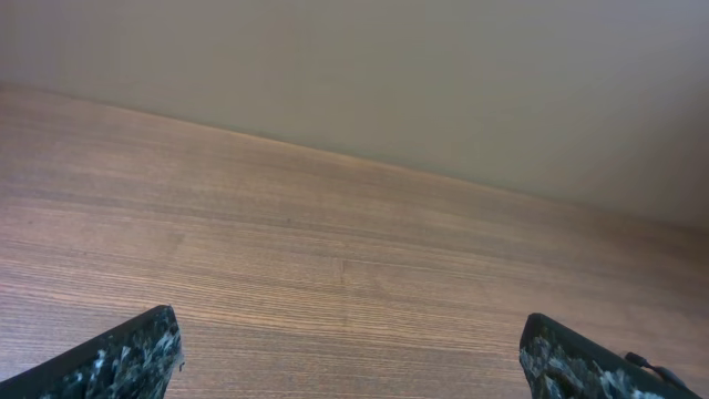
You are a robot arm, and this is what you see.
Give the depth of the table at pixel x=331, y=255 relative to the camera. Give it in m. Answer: It's about 0.390 m away.
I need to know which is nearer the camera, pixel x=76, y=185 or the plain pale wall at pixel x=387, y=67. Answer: Pixel x=76, y=185 is closer.
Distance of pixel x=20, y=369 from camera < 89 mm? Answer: no
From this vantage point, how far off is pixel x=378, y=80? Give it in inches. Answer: Close to 22.7 in.
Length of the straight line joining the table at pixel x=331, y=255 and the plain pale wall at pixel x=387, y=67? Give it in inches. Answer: It comes to 13.0 in.
